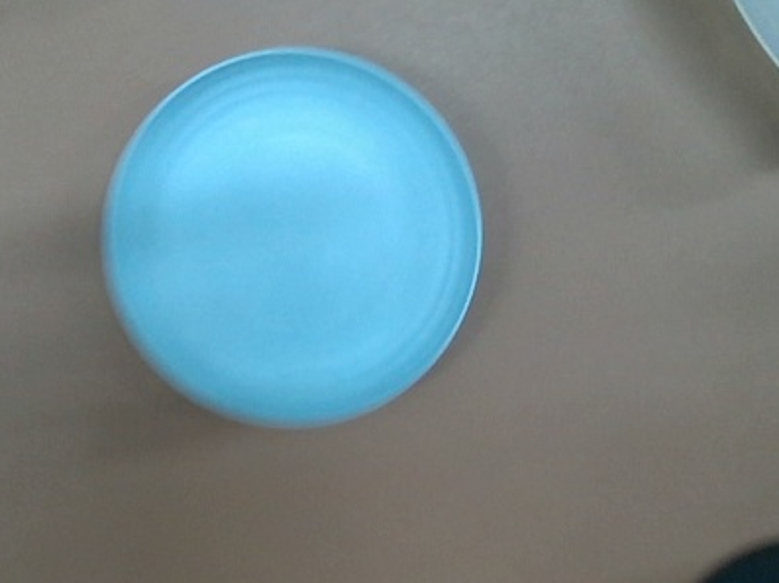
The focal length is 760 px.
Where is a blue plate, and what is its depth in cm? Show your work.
Pixel: (291, 236)
Edge pixels: (104, 237), (479, 237)
Size in pixels = 479 - 104 = 375 px
True size ~ 20.4 cm
Depth = focal length * true size / size in pixels = 760 * 20.4 / 375 = 41.3 cm
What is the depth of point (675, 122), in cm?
39.7
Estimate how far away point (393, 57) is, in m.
0.39
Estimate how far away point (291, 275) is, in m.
0.42
